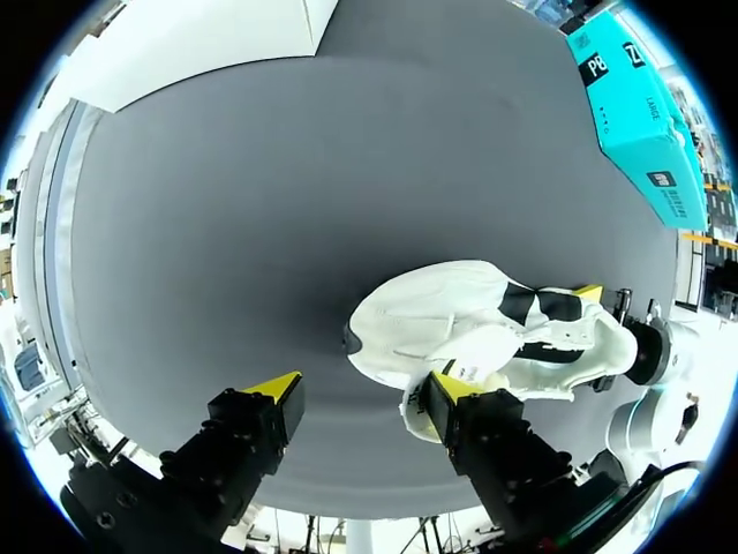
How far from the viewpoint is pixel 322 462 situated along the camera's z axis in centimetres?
25.0

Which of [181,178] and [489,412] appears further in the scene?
[181,178]

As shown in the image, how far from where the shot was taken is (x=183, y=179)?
0.185 metres

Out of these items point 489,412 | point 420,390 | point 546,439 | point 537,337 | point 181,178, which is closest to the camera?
point 489,412

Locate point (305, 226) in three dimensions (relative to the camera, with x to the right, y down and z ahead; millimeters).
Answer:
(-53, -48, 201)

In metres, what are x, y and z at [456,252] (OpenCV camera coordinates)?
(0.080, -0.028, 0.209)

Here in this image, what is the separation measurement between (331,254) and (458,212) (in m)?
0.119

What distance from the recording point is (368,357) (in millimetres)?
165

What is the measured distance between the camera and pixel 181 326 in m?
0.212

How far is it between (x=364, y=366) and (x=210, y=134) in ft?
0.877

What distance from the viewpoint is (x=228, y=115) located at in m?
0.176

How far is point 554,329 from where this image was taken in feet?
0.445

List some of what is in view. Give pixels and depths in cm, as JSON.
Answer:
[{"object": "shoe", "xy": [451, 317], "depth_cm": 16.0}]

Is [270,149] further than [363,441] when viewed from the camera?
No

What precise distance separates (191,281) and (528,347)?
345mm

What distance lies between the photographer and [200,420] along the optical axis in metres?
0.236

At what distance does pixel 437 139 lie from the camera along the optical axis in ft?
0.625

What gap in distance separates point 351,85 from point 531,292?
247mm
